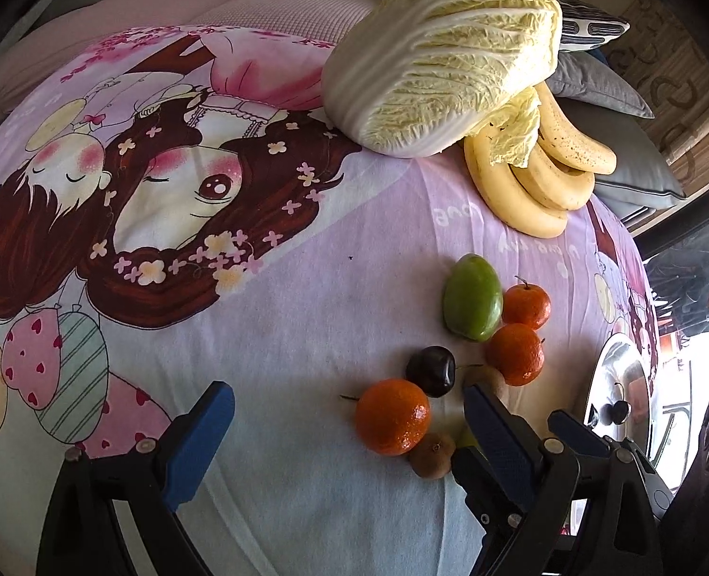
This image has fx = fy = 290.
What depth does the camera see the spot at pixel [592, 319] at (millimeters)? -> 225 mm
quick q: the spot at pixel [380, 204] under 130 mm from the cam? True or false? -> False
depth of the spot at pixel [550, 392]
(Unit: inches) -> 7.1 in
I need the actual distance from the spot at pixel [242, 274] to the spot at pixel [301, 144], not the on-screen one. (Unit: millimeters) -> 103 mm
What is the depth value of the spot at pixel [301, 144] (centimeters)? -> 18.2 cm
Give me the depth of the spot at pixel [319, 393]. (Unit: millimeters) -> 133 mm
